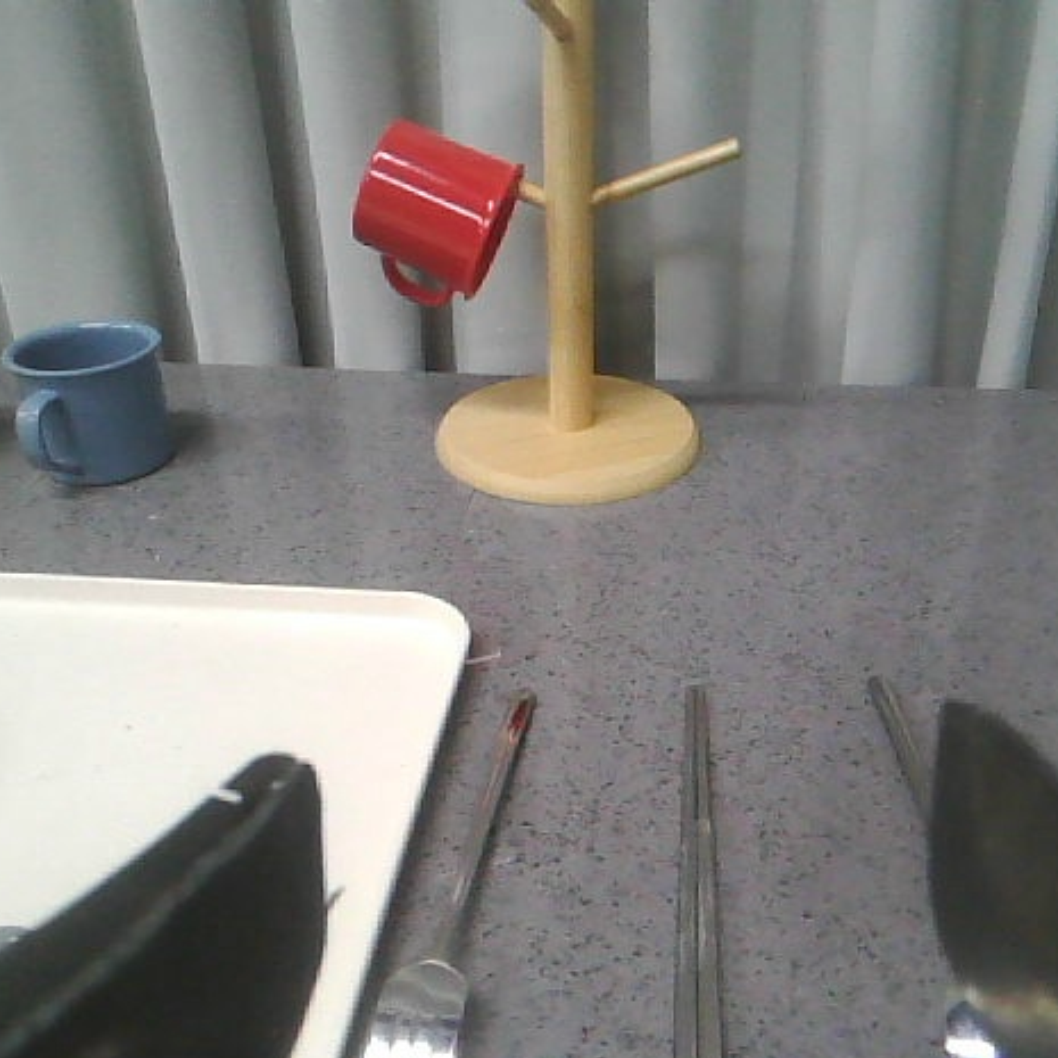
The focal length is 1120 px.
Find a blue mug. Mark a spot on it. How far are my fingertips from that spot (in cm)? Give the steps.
Where the fingertips would meet: pixel (640, 827), depth ≈ 11.7 cm
Blue mug: pixel (89, 410), depth ≈ 56.4 cm
Ahead = object depth − fingertip depth = 56.4 − 11.7 = 44.7 cm
Right of the fingertips ≈ -26.4 cm
Down from the fingertips ≈ -8.6 cm
Distance = √(ahead² + right² + down²) = √(44.7² + (-26.4)² + (-8.6)²) = 52.6 cm
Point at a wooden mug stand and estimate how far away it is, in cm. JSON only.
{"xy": [569, 433], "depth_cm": 62.0}
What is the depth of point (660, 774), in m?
0.405
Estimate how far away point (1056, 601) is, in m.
0.501
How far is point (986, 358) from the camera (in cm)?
70.4
